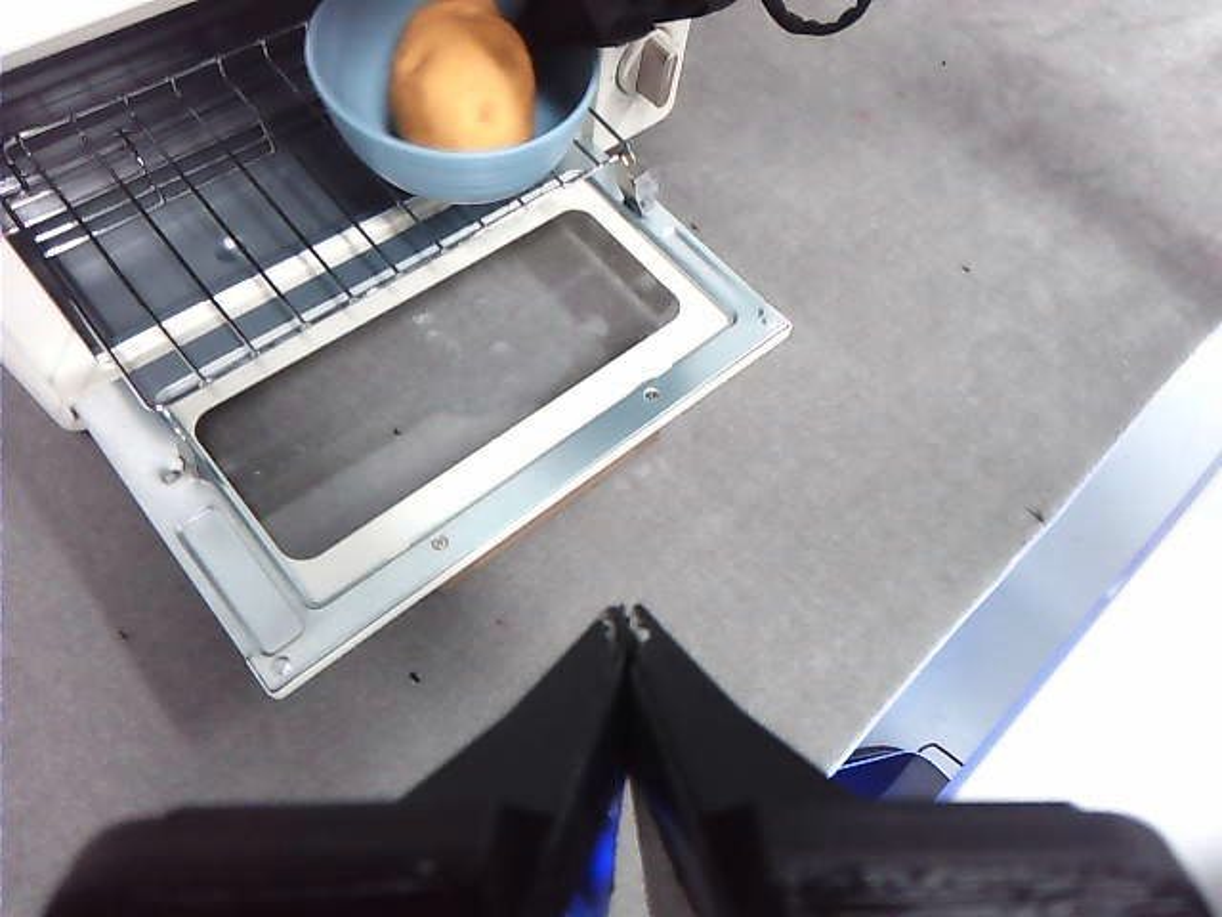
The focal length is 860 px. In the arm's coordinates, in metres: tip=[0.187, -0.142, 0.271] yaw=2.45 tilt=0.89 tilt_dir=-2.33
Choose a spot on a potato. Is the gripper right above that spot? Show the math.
Potato: at (464, 83)
Going straight down, the gripper lands at: (577, 866)
Error right in the picture: about -0.056 m
Error up in the picture: about 0.267 m
Picture right, in the arm's axes = (cos(yaw), sin(yaw)) = (cos(2.45), sin(2.45)) = (-0.770, 0.638)
Picture up, in the arm's axes = (-sin(yaw), cos(yaw)) = (-0.638, -0.770)
Move = error right * picture right + error up * picture up = -0.056 * (-0.770, 0.638) + 0.267 * (-0.638, -0.770) = (-0.127, -0.241) m
Goal = tip + move = (0.187, -0.142) + (-0.127, -0.241) = (0.060, -0.383) m
Distance to move = sqrt((-0.127)^2 + (-0.241)^2) = 0.272 m
Lined up (within 0.02 m)? 0.272 >= 0.02, so no
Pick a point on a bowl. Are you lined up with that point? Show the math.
Bowl: at (449, 167)
Going straight down, the gripper lands at: (577, 866)
Error right in the picture: about -0.060 m
Error up in the picture: about 0.236 m
Picture right, in the arm's axes = (cos(yaw), sin(yaw)) = (cos(2.45), sin(2.45)) = (-0.770, 0.638)
Picture up, in the arm's axes = (-sin(yaw), cos(yaw)) = (-0.638, -0.770)
Move = error right * picture right + error up * picture up = -0.060 * (-0.770, 0.638) + 0.236 * (-0.638, -0.770) = (-0.104, -0.220) m
Goal = tip + move = (0.187, -0.142) + (-0.104, -0.220) = (0.083, -0.362) m
Distance to move = sqrt((-0.104)^2 + (-0.220)^2) = 0.243 m
Lined up (within 0.02 m)? 0.243 >= 0.02, so no
